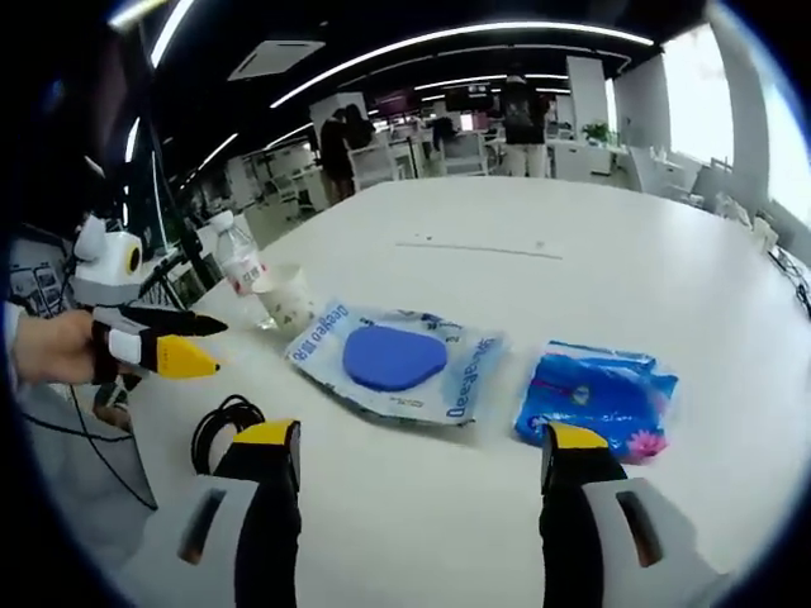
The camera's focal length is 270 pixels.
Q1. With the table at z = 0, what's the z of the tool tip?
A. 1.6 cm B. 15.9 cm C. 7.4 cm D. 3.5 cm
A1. C

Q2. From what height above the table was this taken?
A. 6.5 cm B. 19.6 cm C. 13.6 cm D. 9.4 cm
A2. B

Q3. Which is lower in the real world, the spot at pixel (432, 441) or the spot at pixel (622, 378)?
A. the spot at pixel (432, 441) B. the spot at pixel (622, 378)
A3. A

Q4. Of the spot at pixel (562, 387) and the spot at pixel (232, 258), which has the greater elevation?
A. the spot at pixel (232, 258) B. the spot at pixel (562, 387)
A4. A

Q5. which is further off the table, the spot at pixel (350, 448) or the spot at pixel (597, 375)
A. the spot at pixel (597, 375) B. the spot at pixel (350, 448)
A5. A

